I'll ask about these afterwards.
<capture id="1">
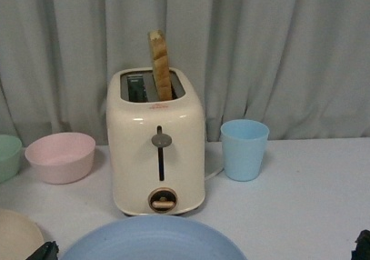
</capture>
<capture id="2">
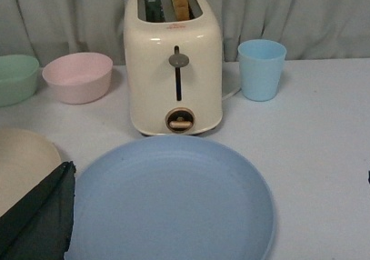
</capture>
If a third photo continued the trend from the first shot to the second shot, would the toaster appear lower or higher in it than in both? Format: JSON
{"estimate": "higher"}
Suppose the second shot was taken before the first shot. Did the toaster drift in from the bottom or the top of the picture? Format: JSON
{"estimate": "the top"}
